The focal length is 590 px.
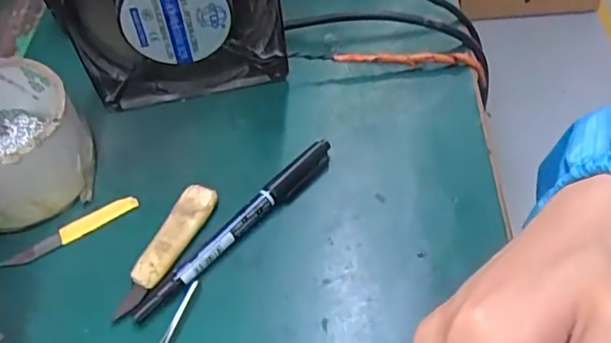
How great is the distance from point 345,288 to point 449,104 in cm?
13.9

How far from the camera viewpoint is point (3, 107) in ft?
1.157

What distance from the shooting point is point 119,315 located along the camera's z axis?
28.8 cm

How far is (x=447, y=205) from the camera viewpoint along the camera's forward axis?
1.045ft

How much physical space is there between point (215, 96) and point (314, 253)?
13.4 cm

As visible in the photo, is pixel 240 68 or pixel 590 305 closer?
pixel 590 305

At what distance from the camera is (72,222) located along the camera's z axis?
1.065 feet

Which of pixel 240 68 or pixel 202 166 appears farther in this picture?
pixel 240 68

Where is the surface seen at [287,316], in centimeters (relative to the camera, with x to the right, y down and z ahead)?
(-0.9, 7.0, 28.3)

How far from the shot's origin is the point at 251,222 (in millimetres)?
312

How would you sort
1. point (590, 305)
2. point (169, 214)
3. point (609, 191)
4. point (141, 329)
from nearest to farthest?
point (590, 305)
point (609, 191)
point (141, 329)
point (169, 214)

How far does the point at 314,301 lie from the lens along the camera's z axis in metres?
0.288

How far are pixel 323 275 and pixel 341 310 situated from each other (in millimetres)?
22

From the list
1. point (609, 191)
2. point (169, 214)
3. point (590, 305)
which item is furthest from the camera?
point (169, 214)

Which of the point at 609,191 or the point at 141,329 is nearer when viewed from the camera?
the point at 609,191

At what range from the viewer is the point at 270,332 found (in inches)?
10.92

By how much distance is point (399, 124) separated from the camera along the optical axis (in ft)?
1.176

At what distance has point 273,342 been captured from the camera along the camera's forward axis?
0.901 feet

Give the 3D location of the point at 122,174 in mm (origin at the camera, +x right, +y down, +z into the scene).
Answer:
(-107, 2, 345)

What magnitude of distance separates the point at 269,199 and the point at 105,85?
0.429 feet

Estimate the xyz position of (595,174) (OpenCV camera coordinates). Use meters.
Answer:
(0.125, 0.001, 0.255)

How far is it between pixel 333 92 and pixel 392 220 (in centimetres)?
10.2
